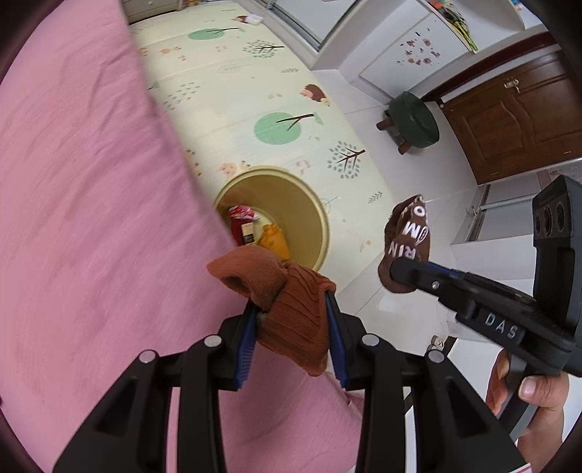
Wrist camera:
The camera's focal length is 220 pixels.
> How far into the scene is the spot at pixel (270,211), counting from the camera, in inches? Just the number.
27.1
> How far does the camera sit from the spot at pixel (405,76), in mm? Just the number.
826
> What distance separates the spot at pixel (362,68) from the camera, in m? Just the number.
0.887
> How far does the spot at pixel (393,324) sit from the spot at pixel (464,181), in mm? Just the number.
1496
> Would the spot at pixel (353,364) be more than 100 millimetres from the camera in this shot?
no
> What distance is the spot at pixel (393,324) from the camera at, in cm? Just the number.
93.6
